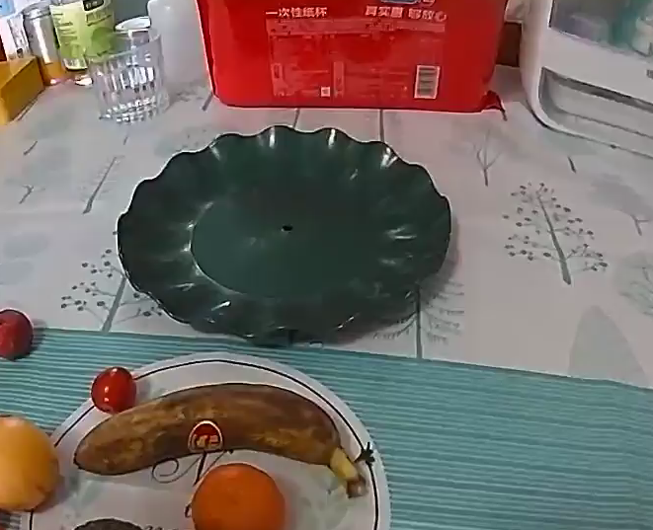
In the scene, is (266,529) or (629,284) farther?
(629,284)

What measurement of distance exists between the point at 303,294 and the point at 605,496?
23.0cm

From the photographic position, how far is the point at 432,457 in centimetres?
31.9

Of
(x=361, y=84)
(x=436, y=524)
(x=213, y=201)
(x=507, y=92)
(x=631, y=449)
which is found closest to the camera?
(x=436, y=524)

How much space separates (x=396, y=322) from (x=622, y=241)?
22.8 cm

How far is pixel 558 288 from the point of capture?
1.389ft

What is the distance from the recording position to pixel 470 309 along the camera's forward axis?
0.405 metres

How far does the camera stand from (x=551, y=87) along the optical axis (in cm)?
57.9

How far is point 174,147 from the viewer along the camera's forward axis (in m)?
0.567

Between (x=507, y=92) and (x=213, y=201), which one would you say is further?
(x=507, y=92)

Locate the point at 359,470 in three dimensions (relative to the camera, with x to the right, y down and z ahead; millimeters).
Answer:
(19, 110, 313)

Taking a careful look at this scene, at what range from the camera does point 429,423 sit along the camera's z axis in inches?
13.24

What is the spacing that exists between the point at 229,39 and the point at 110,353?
0.339 meters

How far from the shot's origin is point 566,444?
327mm

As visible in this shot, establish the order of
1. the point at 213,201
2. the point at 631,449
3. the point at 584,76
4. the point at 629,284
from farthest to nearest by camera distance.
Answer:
the point at 584,76 > the point at 213,201 > the point at 629,284 > the point at 631,449

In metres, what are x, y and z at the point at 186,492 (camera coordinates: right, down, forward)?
(-0.075, 0.120, 0.301)

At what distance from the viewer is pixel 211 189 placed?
49.1cm

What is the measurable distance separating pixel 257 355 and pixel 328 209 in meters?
0.147

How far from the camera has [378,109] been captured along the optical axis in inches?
24.34

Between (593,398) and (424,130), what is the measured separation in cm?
32.5

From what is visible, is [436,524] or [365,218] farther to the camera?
[365,218]

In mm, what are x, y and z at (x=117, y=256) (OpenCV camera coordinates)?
(-159, -12, 447)

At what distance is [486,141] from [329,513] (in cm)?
41.0
